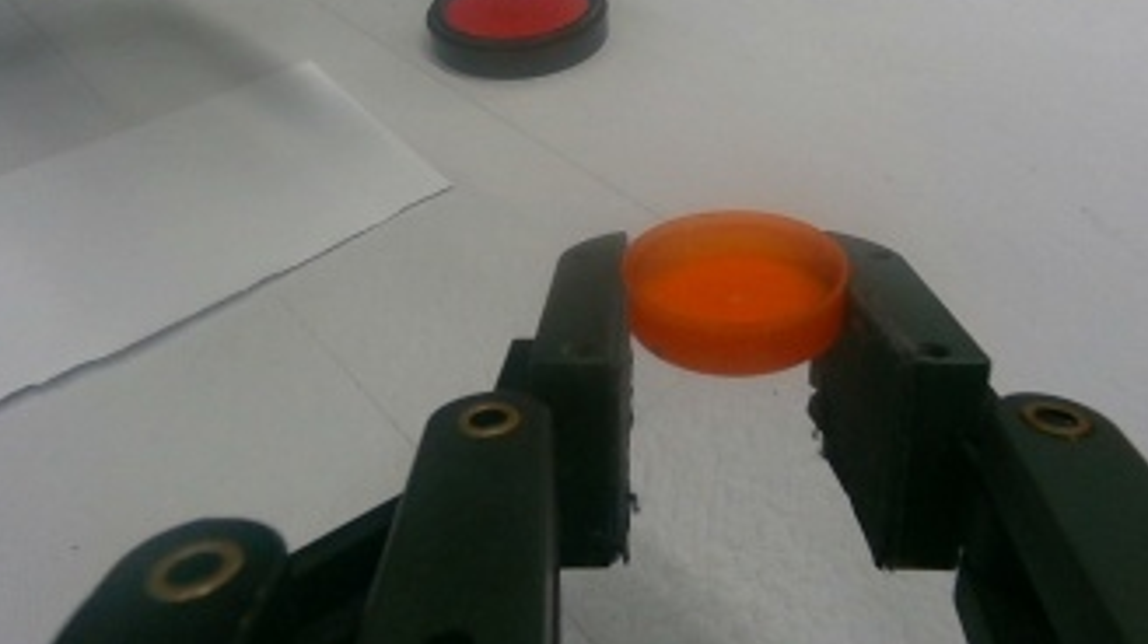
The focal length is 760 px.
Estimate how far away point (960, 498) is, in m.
0.075
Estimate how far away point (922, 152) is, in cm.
24.0
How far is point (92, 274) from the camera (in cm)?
20.7
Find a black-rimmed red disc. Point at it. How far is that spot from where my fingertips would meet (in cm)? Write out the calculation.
Where the fingertips would meet: at (717, 299), depth: about 11.2 cm
Black-rimmed red disc: at (516, 19), depth: about 28.4 cm
Ahead = object depth - fingertip depth = 28.4 - 11.2 = 17.2 cm
Right of the fingertips: about -6.1 cm
Down from the fingertips: about -9.4 cm
Total distance = sqrt(ahead^2 + right^2 + down^2) = sqrt(17.2^2 + (-6.1)^2 + (-9.4)^2) = 20.5 cm
